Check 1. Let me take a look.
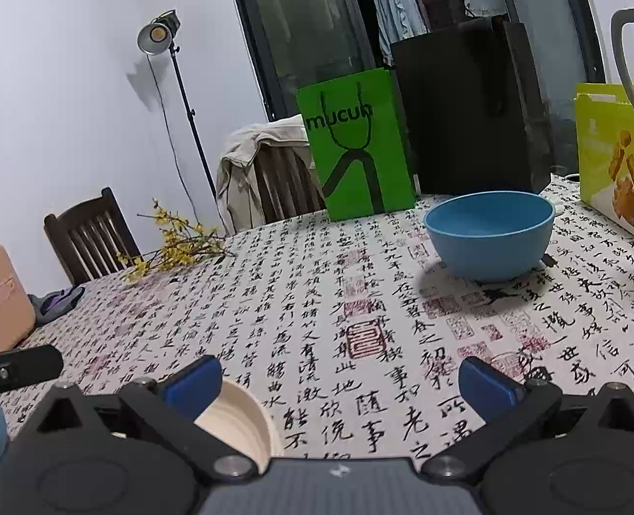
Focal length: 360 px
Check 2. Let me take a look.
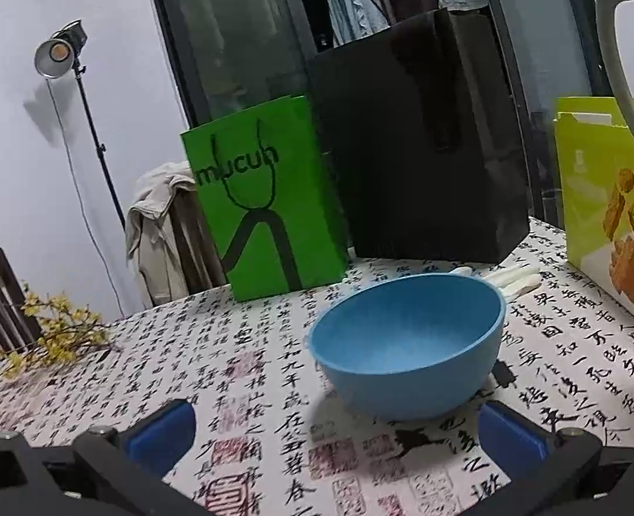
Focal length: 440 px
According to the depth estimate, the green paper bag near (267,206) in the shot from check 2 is 0.6 meters from the camera.
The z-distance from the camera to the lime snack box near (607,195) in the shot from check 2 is 0.3 meters.
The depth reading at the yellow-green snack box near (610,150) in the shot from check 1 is 0.4 meters.
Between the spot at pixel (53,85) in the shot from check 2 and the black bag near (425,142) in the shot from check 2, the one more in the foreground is the black bag near (425,142) in the shot from check 2.
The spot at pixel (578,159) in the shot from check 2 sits 0.4 meters from the camera.
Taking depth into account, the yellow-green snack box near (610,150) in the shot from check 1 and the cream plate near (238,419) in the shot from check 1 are 0.6 meters apart.
